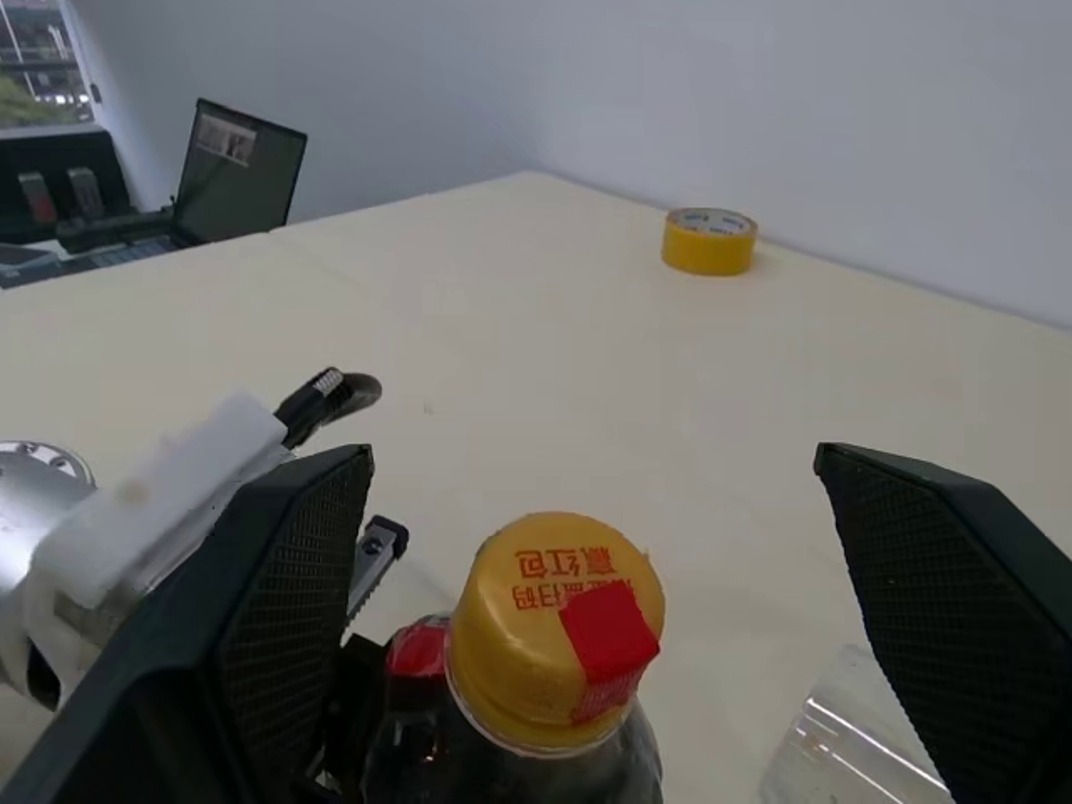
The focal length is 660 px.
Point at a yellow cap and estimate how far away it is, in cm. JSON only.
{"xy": [520, 677], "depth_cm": 8.3}
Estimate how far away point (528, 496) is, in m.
0.354
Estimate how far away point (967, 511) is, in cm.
7.3
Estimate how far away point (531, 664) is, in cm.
8.1
